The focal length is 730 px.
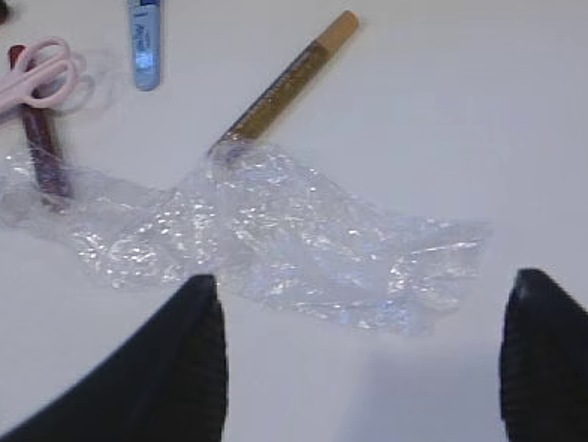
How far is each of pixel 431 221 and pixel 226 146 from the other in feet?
0.398

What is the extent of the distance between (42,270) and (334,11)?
0.757 ft

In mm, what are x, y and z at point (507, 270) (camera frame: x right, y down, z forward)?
(105, 25, 358)

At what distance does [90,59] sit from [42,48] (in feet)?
0.096

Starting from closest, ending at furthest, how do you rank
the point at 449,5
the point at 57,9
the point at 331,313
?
1. the point at 331,313
2. the point at 449,5
3. the point at 57,9

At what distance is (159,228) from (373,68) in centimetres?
15.6

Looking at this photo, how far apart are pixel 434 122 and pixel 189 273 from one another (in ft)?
0.515

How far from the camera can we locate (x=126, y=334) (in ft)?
1.251

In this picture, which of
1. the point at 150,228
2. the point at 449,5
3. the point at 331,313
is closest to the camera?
the point at 331,313

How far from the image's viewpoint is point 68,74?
0.445 metres

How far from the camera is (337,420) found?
0.341 m

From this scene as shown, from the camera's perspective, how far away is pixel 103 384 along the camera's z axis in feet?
0.292

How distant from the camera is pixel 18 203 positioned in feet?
1.412

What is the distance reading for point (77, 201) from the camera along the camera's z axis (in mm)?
425

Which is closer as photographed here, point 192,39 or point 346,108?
point 346,108

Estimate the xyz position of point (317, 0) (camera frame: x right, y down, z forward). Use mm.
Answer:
(15, -144, 472)

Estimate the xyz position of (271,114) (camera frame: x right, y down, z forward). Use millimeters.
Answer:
(-13, -61, 424)

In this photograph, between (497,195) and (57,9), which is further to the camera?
(57,9)

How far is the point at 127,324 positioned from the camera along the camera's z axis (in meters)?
0.384

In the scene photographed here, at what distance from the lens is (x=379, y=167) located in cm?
40.1

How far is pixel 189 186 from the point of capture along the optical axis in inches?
16.39

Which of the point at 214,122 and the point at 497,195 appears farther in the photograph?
the point at 214,122

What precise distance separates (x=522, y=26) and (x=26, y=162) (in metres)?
0.305
